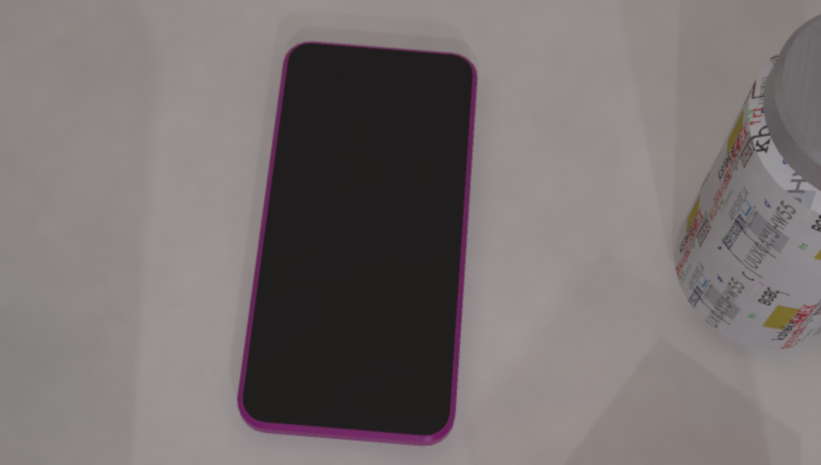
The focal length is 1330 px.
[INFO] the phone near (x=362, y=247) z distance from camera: 49.3 cm.
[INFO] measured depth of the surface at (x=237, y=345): 48.5 cm.
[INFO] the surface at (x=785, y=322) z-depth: 45.9 cm.
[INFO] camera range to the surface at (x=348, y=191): 50.2 cm.
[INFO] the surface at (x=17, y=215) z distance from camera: 50.4 cm.
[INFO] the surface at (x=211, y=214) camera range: 50.6 cm.
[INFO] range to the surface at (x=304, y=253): 49.1 cm.
